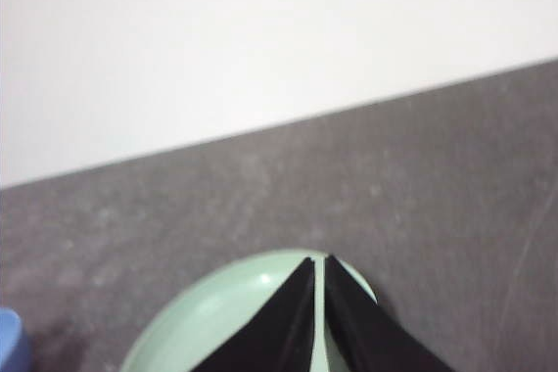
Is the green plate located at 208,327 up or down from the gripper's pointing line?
Down
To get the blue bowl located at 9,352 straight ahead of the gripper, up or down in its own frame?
Down
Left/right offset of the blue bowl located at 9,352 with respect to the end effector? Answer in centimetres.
Left by 23.9 cm
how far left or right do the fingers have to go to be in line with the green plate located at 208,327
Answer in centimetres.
Left by 9.4 cm
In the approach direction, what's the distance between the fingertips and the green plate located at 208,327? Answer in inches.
Roughly 7.9 in
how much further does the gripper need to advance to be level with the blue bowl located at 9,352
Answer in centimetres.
Roughly 16.1 cm
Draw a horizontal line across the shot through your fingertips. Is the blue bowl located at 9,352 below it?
Yes
